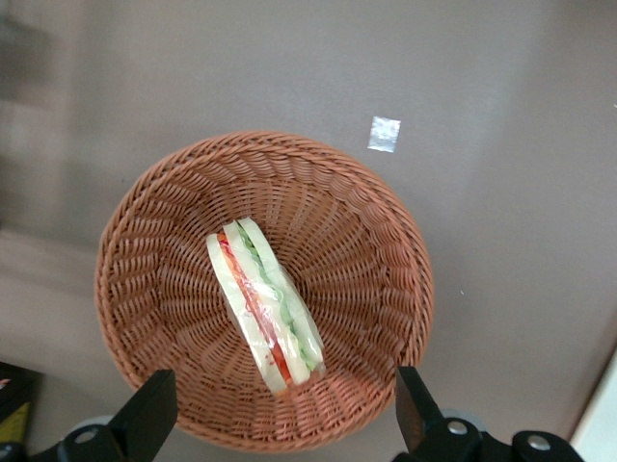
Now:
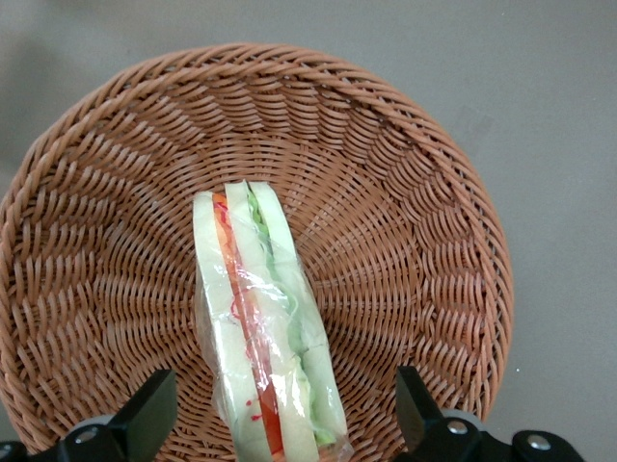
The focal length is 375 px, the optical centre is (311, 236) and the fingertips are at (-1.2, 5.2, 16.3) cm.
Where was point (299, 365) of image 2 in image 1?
[289, 330]
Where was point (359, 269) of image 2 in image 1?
[332, 253]
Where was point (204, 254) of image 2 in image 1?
[222, 277]
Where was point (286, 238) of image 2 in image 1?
[270, 253]
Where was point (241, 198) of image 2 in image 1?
[235, 234]
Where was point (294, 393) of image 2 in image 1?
[290, 346]
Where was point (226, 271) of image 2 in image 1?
[237, 286]
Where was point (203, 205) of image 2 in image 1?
[213, 244]
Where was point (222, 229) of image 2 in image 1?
[228, 258]
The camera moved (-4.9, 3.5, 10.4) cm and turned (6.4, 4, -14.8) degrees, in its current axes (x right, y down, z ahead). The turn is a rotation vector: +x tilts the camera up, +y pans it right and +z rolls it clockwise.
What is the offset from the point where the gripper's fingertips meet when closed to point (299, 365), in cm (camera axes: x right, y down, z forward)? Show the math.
Match in image 1: (289, 330)
Lens distortion: small
With the camera's turn undone = (289, 330) rotated by (-6.4, -4, 14.8) degrees = (232, 364)
Disparity in x = 232 − 299 = -67 px
Pixels from centre = 232 − 311 = -79 px
Depth = (focal length × move right − pixels from centre × move ahead) ÷ disparity = (375 × (-4.9) − (-79) × 10.4) ÷ (-67) = (-1837.5 − (-821.6)) ÷ (-67) = -1015.9 ÷ (-67) = 15.2 cm
Right of the camera = (x − centre x) × depth ÷ focal length = (299 − 311) × 15.2 ÷ 375 = -0.5 cm
Down from the camera = (y − centre y) × depth ÷ focal length = (365 − 236) × 15.2 ÷ 375 = 5.2 cm
Offset = (right, down, depth) − fingertips = (-0.5, 5.2, 15.2) − (-1.2, 5.2, 16.3) = (0.7, 0.0, -1.1) cm
Is that point where the fingertips would close? yes
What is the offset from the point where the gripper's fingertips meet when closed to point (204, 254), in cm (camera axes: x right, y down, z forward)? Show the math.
Match in image 1: (222, 277)
Lens distortion: small
With the camera's turn undone = (222, 277) rotated by (-6.4, -4, 14.8) degrees = (179, 292)
Disparity in y = 292 − 254 = 38 px
Pixels from centre = 292 − 236 = 56 px
Depth = (focal length × move down − pixels from centre × move ahead) ÷ disparity = (375 × 3.5 − 56 × 10.4) ÷ 38 = (1312.5 − 582.4) ÷ 38 = 730.1 ÷ 38 = 19.2 cm
Right of the camera = (x − centre x) × depth ÷ focal length = (204 − 311) × 19.2 ÷ 375 = -5.5 cm
Down from the camera = (y − centre y) × depth ÷ focal length = (254 − 236) × 19.2 ÷ 375 = 0.9 cm
Offset = (right, down, depth) − fingertips = (-5.5, 0.9, 19.2) − (-1.2, 5.2, 16.3) = (-4.3, -4.3, 2.9) cm
Is that point where the fingertips would close? no
